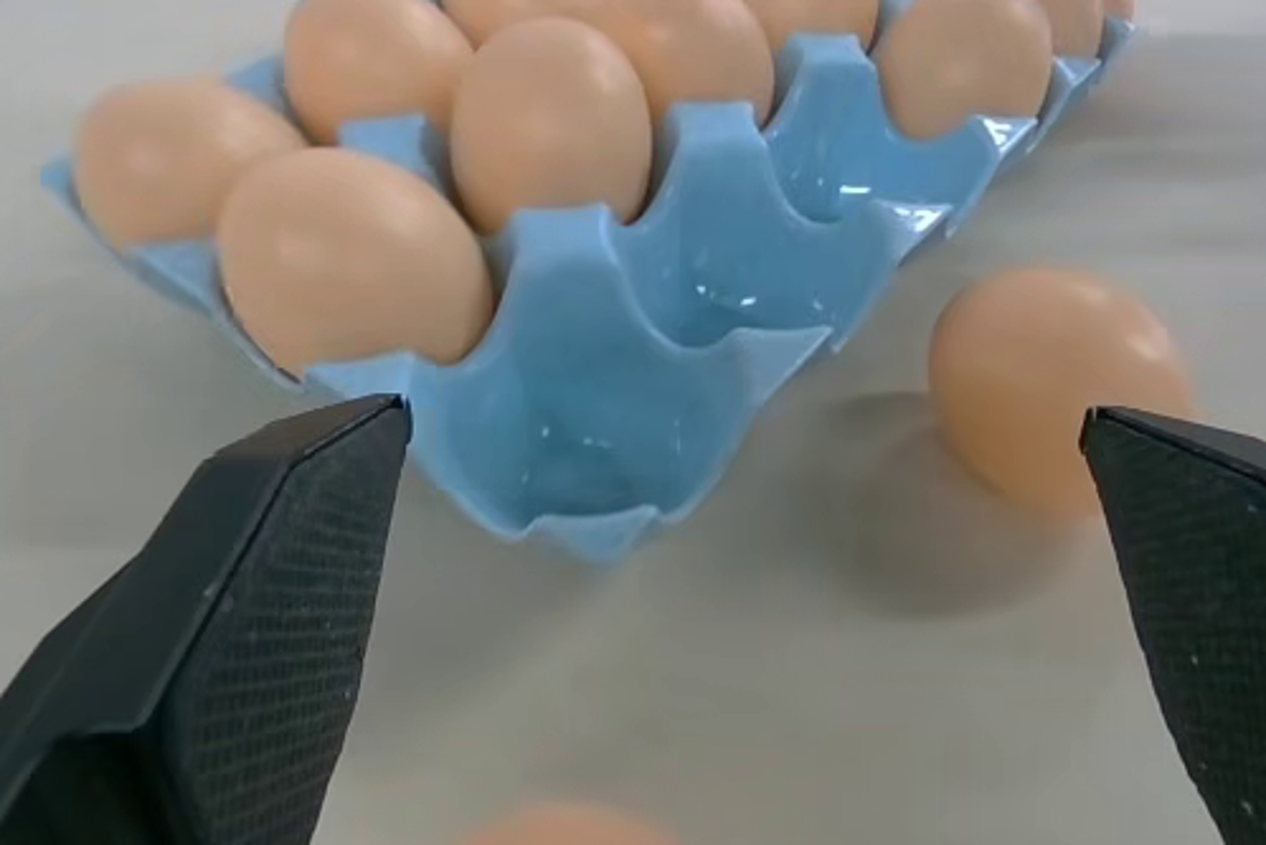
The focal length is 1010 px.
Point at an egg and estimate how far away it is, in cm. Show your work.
Location: (343, 260)
Edge pixels: (222, 270), (477, 246)
Apparent size = sqrt((477 - 222)^2 + (270 - 246)^2) = 256 px
True size ≈ 3.8 cm
Distance from the camera = focal length * true size / apparent size = 1010 * 3.8 / 256 = 15.0 cm
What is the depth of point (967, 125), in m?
0.20
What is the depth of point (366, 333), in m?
0.15
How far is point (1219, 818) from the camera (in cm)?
7.8
